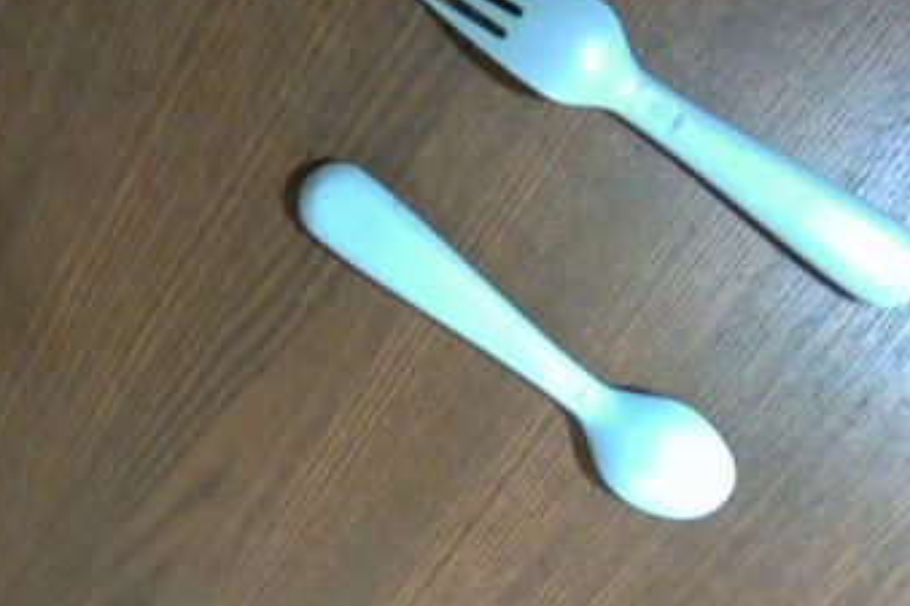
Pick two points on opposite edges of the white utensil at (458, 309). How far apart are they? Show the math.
True span ≈ 15.6 cm
Edges: (298, 194), (722, 500)
Span in pixels = sqrt((722 - 298)^2 + (500 - 194)^2) = 523 px
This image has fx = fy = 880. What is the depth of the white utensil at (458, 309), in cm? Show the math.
Distance from the camera = focal length * true span / span in pixels = 880 * 15.6 / 523 = 26.2 cm
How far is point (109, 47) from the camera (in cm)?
23.0
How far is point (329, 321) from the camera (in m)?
0.255
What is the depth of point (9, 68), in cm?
23.2
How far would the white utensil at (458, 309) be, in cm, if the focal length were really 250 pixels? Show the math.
Distance from the camera = focal length * true span / span in pixels = 250 * 15.6 / 523 = 7.5 cm
